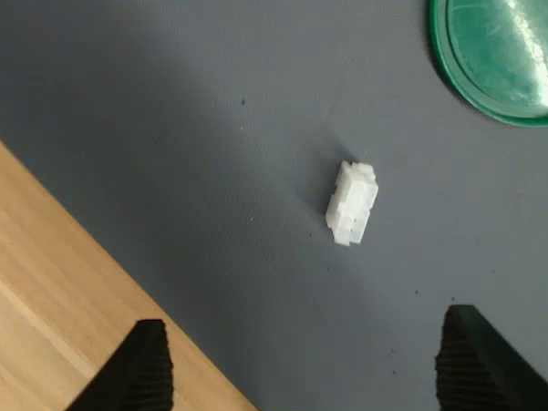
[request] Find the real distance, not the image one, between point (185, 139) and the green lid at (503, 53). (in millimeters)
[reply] 119 mm
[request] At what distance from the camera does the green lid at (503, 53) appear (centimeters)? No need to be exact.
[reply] 20 cm
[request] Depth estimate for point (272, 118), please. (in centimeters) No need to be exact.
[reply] 21 cm
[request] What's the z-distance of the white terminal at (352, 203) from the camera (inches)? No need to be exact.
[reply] 8 in
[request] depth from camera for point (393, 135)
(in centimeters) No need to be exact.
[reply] 21 cm
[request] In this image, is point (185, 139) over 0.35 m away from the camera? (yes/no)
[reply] No
